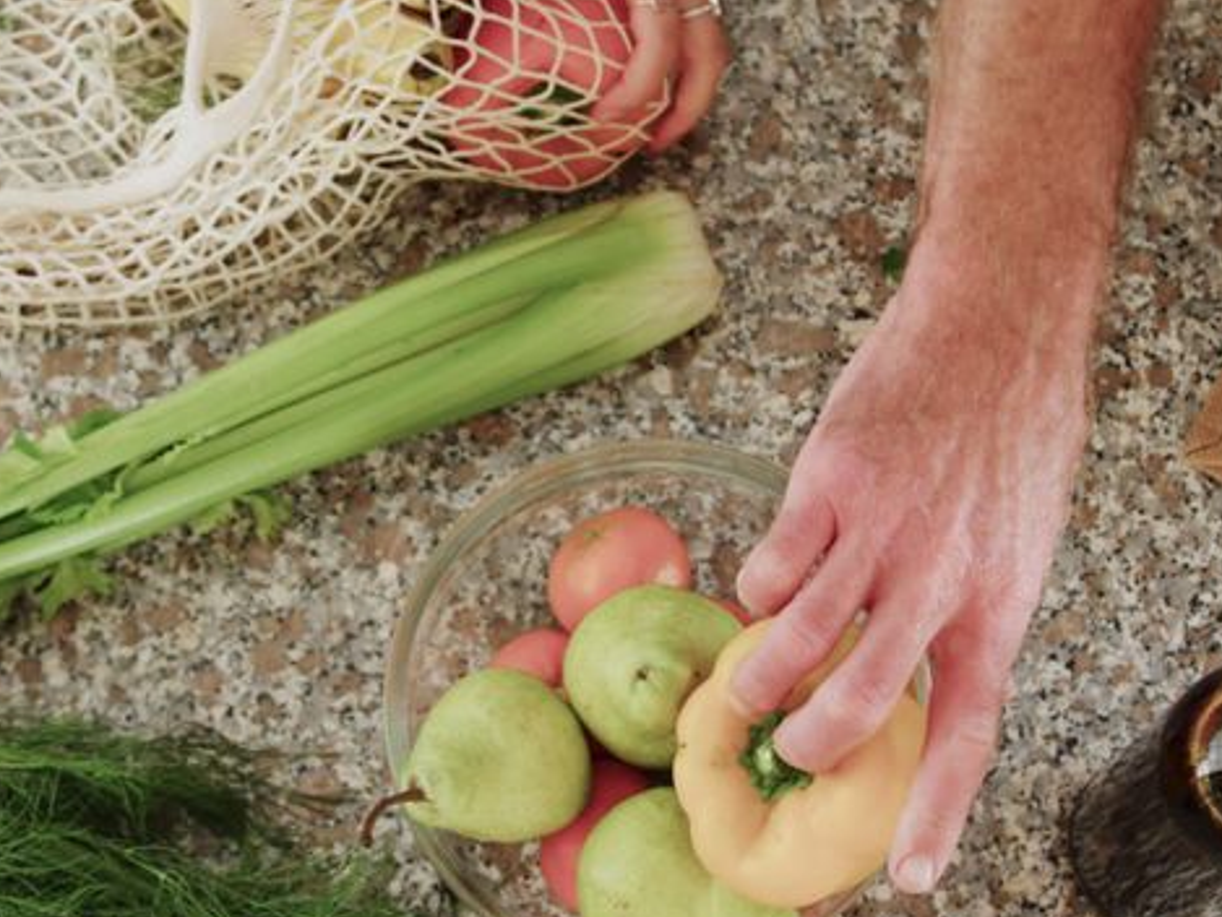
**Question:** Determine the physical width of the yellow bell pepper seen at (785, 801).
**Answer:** Roughly 80 millimetres.

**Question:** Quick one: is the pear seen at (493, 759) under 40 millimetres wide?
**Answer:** No.

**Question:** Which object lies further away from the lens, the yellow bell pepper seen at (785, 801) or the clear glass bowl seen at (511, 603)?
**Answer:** The clear glass bowl.

